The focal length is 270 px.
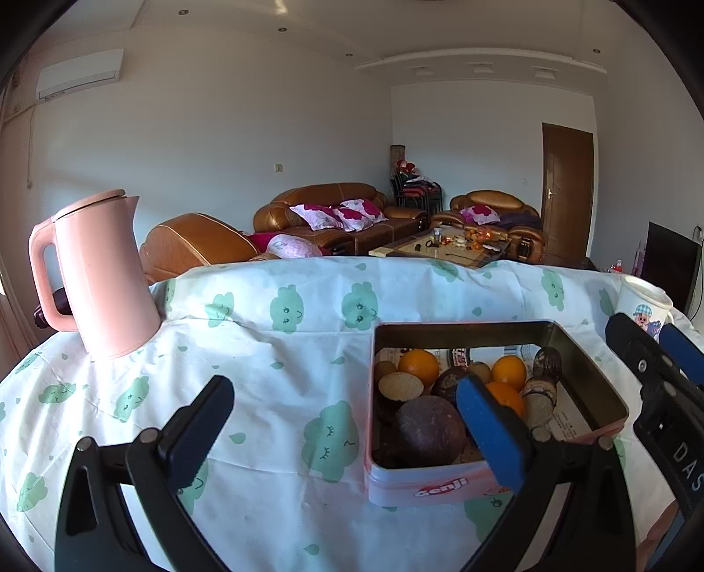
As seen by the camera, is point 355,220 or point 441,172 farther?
point 441,172

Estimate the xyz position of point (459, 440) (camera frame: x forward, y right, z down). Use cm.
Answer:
(13.3, 6.8, 8.2)

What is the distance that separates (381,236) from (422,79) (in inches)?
126.45

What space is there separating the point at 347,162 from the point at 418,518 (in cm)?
388.3

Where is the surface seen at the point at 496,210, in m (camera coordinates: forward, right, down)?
(3.214, 2.156, -1.286)

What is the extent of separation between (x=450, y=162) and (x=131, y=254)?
454.2cm

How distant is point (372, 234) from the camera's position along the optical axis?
2558mm

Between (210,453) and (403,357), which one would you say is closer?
(210,453)

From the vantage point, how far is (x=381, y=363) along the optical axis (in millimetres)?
225

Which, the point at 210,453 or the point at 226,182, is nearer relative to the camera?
the point at 210,453

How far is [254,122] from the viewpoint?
2.193 m

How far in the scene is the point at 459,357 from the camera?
249mm

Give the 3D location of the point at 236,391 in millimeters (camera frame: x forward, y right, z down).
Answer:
(228, -101, 85)

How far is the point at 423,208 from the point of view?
3784mm

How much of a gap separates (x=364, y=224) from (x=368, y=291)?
100.28 inches

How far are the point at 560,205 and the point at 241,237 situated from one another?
14.249 ft

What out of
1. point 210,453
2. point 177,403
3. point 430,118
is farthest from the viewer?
point 430,118

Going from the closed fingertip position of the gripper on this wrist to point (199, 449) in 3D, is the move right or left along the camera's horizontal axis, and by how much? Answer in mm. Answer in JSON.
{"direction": "left", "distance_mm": 46}

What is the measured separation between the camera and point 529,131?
2745mm

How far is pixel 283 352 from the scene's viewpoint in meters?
0.282

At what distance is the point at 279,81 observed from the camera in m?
2.206

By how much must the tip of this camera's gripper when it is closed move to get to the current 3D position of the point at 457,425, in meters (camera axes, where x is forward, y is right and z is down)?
(0.006, 0.067, 0.039)

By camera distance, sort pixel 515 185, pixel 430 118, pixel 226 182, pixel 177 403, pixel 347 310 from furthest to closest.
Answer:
pixel 430 118
pixel 515 185
pixel 226 182
pixel 347 310
pixel 177 403

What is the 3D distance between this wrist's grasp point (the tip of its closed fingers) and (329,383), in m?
0.113

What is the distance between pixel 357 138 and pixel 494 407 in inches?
162.35

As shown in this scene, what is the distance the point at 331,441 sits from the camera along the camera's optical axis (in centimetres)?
17.8

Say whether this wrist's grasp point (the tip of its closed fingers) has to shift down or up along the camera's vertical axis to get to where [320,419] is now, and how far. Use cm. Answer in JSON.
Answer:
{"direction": "down", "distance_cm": 6.0}
